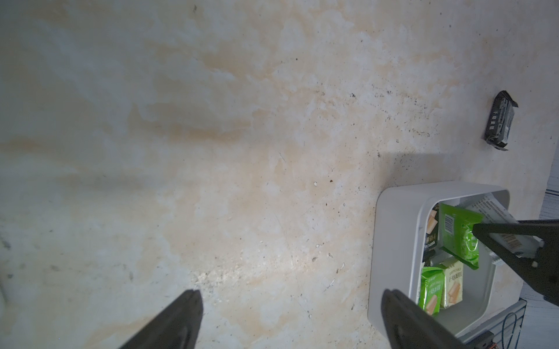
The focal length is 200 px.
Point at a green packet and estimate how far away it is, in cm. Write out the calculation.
Location: (457, 218)
Endpoints: (456, 258), (462, 208)
Span in pixels = sqrt((462 - 456)^2 + (258 - 208)^2) = 50 px
Actual span: about 6.6 cm
Depth = focal length * actual span / span in pixels = 200 * 6.6 / 50 = 26.4 cm
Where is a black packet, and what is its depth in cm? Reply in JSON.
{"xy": [498, 128], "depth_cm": 30.4}
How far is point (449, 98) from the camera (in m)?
0.269
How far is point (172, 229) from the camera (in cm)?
15.2
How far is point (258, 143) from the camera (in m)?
0.169
